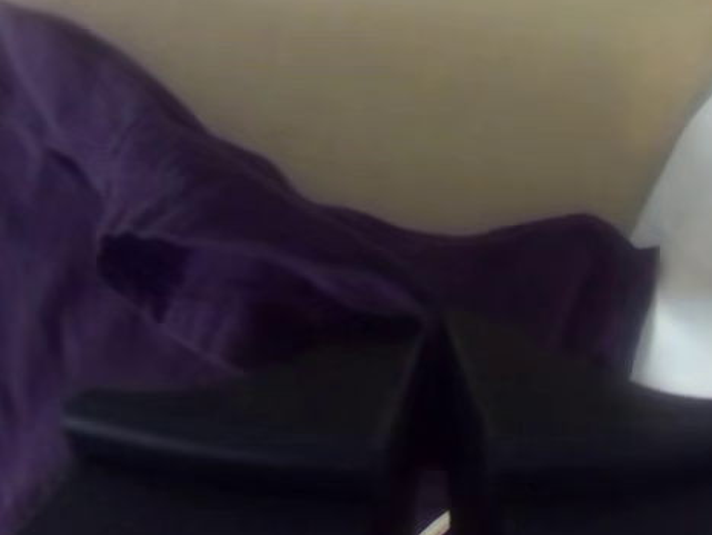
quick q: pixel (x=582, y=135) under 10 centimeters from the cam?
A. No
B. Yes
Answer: A. No
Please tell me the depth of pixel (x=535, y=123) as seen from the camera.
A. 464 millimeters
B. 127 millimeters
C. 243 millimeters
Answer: C. 243 millimeters
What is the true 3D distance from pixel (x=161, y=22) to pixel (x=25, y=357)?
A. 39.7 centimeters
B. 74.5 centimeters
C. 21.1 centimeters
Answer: C. 21.1 centimeters
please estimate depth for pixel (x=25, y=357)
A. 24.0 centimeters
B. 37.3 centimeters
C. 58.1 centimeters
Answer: A. 24.0 centimeters
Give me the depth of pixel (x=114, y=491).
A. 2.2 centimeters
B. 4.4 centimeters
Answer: B. 4.4 centimeters
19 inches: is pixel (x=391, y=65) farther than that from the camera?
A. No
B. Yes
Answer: A. No
